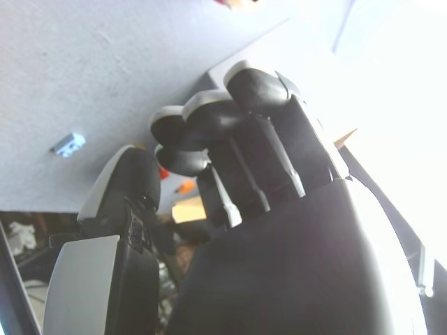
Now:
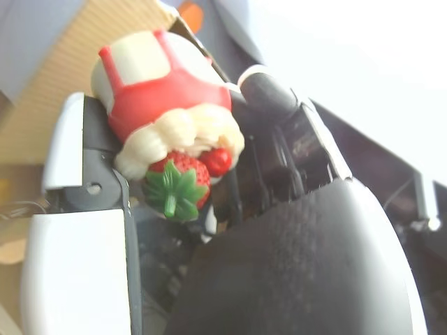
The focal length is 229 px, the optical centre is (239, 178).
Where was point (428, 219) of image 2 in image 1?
[424, 287]
